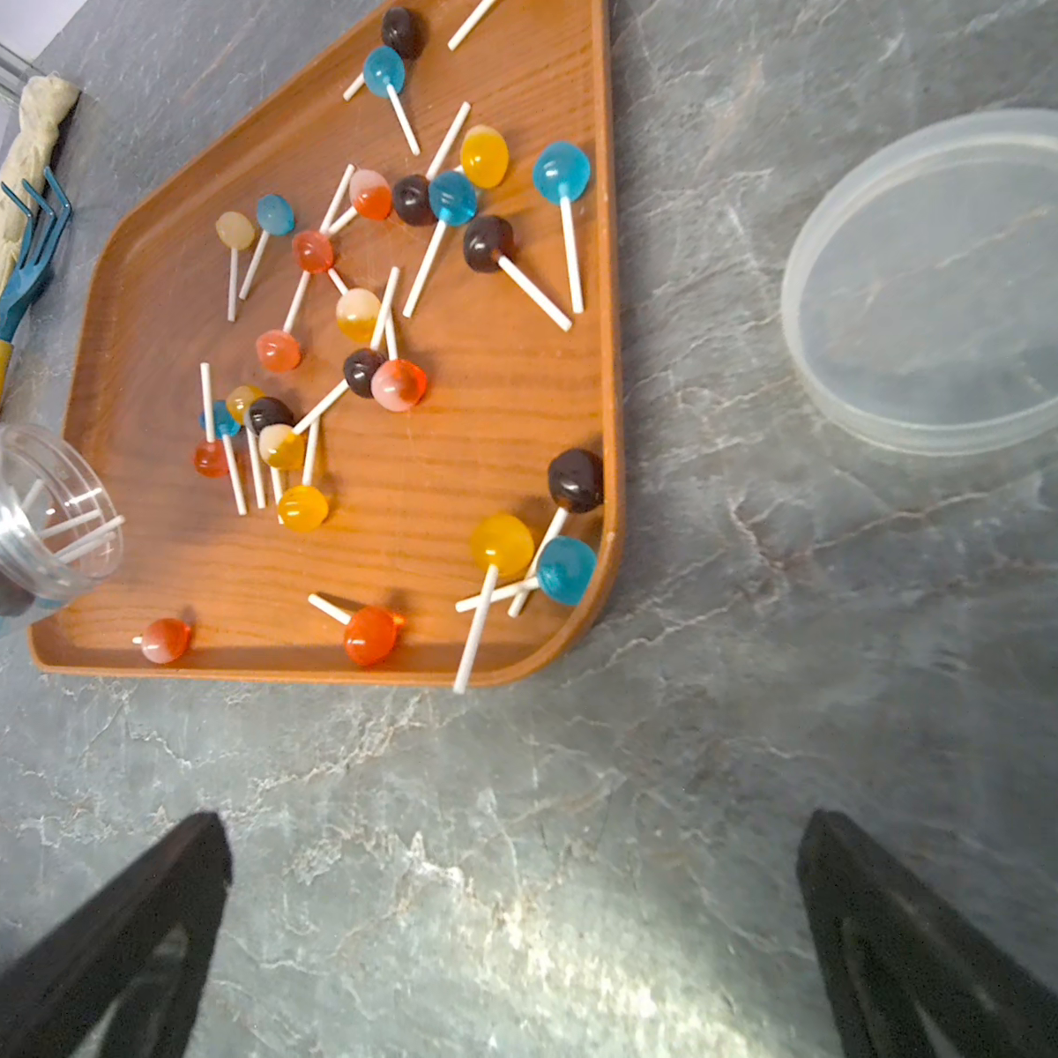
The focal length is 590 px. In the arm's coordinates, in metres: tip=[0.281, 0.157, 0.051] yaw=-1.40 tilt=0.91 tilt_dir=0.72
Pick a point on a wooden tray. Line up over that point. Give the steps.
Wooden tray: pixel (413, 475)
Where the gripper would land: (616, 814)
Offset right in the picture ≈ -0.059 m
Offset up in the picture ≈ 0.081 m
Picture right, in the arm's axes = (cos(yaw), sin(yaw)) = (cos(-1.40), sin(-1.40)) = (0.170, -0.985)
Picture up, in the arm's axes = (-sin(yaw), cos(yaw)) = (0.985, 0.170)
Move = offset right * picture right + offset up * picture up = -0.059 * (0.170, -0.985) + 0.081 * (0.985, 0.170) = (0.070, 0.072) m
New position = tip + move = (0.281, 0.157) + (0.070, 0.072) = (0.351, 0.229) m
Distance to move = sqrt(0.070^2 + 0.072^2) = 0.100 m
Lined up before moving (within 0.02 m)? 0.100 >= 0.02, so no
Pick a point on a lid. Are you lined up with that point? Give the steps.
Lid: pixel (978, 277)
Where the gripper would land: (616, 814)
Offset right in the picture ≈ 0.077 m
Offset up in the picture ≈ 0.092 m
Picture right, in the arm's axes = (cos(yaw), sin(yaw)) = (cos(-1.40), sin(-1.40)) = (0.170, -0.985)
Picture up, in the arm's axes = (-sin(yaw), cos(yaw)) = (0.985, 0.170)
Move = offset right * picture right + offset up * picture up = 0.077 * (0.170, -0.985) + 0.092 * (0.985, 0.170) = (0.104, -0.060) m
New position = tip + move = (0.281, 0.157) + (0.104, -0.060) = (0.385, 0.097) m
Distance to move = sqrt(0.104^2 + (-0.060)^2) = 0.120 m
Lined up (within 0.02 m)? 0.120 >= 0.02, so no
